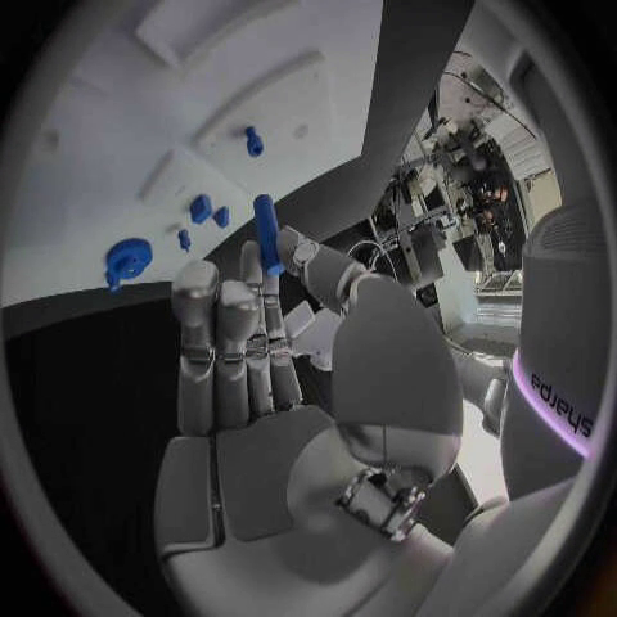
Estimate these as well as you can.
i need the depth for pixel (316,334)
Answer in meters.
0.284
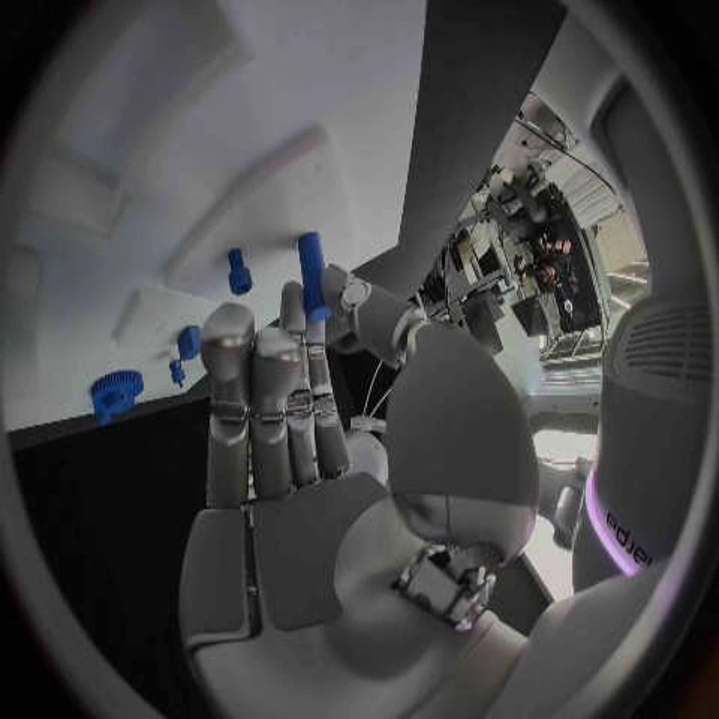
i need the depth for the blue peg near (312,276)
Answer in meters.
0.119
